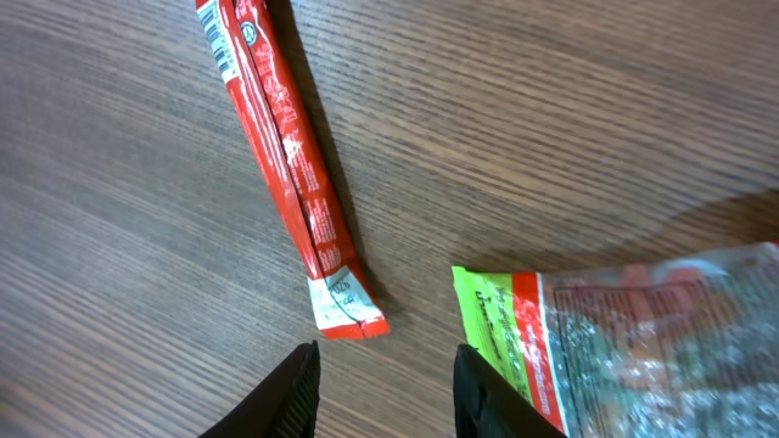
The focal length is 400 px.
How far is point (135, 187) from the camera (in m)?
0.188
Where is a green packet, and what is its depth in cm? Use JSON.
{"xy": [634, 347], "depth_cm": 11.6}
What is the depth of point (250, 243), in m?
0.178
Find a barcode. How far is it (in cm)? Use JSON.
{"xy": [225, 59], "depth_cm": 14.8}
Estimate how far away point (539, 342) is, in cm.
12.7
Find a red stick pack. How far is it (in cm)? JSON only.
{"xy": [252, 66], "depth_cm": 14.6}
